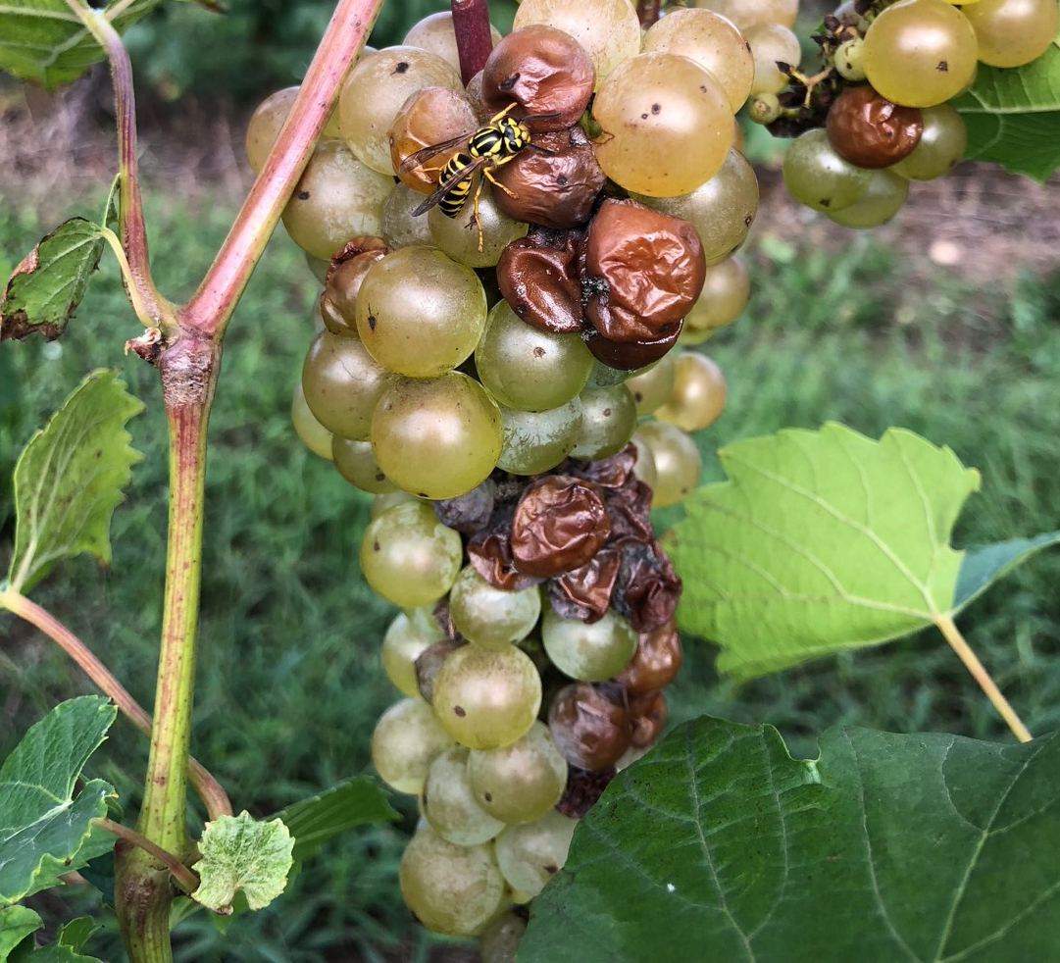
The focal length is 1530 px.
Q1. Depth of the yellow jacket wasp at pixel (474, 161) from the viewer?
A1. 15.7 centimetres

Q2. is the surface at (618, 615) nearer to camera compared to the green leaf at pixel (820, 545)
Write 1 for yes and 0 for no.
A2. 1

Q3. does the surface at (468, 538) sit closer to the lens than the surface at (705, 582) does
Write 1 for yes and 0 for no.
A3. 1

